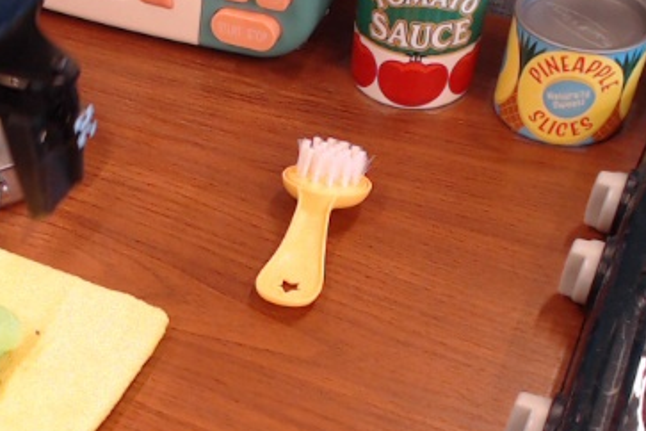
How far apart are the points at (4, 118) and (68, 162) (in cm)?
3.9
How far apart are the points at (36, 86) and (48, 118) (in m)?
0.012
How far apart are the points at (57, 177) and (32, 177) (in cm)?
1.9
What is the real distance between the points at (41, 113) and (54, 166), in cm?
3.5
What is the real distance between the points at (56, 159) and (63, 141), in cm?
1.7
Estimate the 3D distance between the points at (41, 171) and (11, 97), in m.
0.028
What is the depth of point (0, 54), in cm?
36.7
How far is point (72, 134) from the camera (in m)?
0.370
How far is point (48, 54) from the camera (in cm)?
36.3
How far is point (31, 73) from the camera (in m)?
0.356
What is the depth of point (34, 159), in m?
0.375
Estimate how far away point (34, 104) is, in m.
0.368
